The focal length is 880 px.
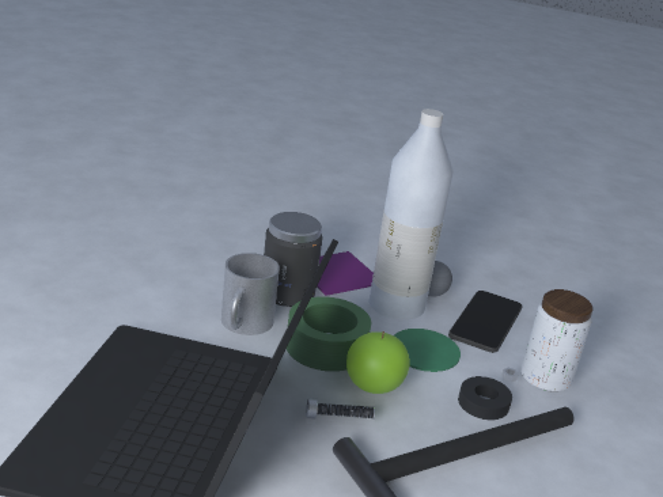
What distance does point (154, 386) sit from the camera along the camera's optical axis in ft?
3.550

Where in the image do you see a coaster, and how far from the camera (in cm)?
(429, 349), 124.3 cm

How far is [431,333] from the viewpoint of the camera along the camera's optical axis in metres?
1.282

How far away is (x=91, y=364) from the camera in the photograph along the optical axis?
3.634ft

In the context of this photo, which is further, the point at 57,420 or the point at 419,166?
the point at 419,166

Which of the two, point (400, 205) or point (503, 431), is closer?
point (503, 431)

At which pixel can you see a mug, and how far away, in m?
(249, 295), 1.198 m

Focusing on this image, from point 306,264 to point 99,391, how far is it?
0.353m

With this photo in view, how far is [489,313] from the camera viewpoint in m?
1.346

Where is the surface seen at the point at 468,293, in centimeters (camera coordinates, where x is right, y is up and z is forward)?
(22.1, -7.3, 140.8)

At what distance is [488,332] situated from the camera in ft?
4.252

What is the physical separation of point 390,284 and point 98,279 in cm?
43.0

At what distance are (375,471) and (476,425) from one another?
19.2cm

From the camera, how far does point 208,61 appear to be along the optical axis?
2337mm

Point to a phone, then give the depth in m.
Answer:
[485,321], 1.323 m

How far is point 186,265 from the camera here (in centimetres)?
137.9

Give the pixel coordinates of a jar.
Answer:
(557,340)

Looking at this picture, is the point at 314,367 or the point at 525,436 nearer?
the point at 525,436

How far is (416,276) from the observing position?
1.281 m

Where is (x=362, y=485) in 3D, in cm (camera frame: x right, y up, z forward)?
(3.4, -26.2, 96.4)

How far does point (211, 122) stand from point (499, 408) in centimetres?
107.0
